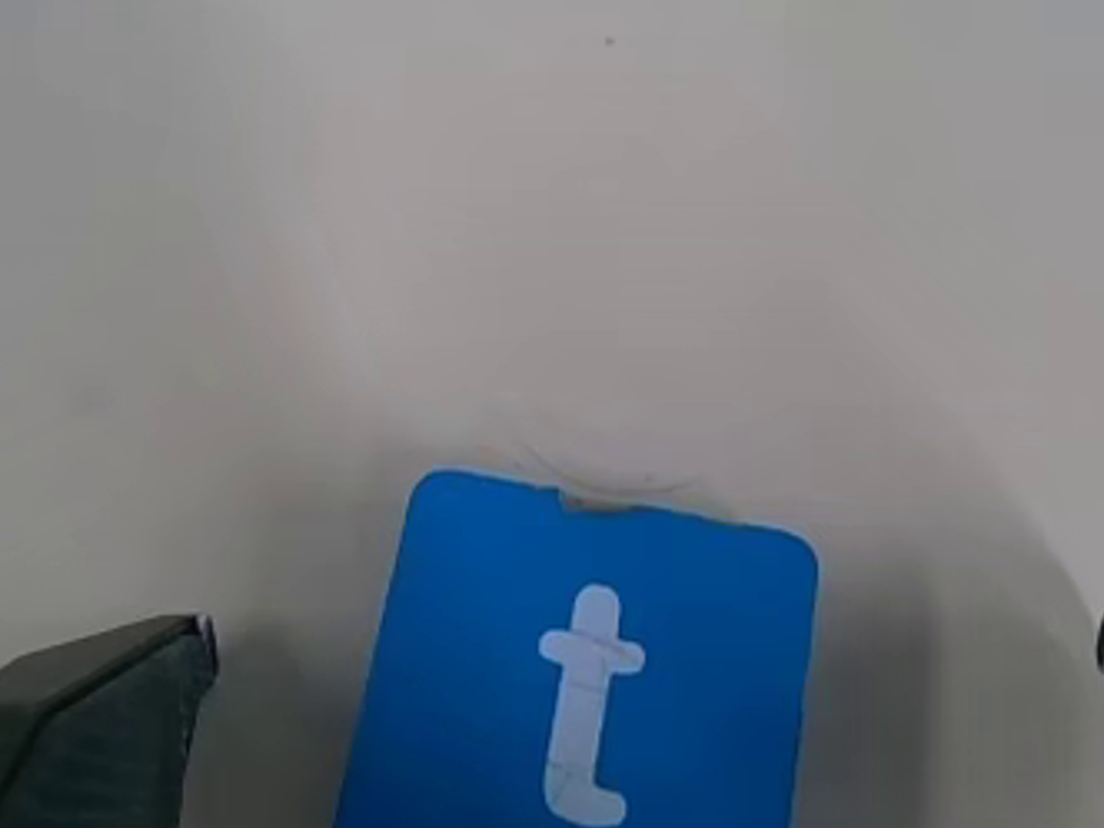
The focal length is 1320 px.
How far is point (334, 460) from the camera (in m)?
0.112
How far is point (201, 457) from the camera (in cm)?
11.1
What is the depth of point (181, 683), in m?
0.086
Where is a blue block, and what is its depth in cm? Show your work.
Location: (576, 736)
Endpoints: (369, 676), (796, 747)
Span in the image = √((796 - 369)² + (747 - 676)²) = 433 px
Actual span ≈ 3.1 cm
Depth = focal length × actual span / span in the image = 1320 × 3.1 / 433 = 9.5 cm
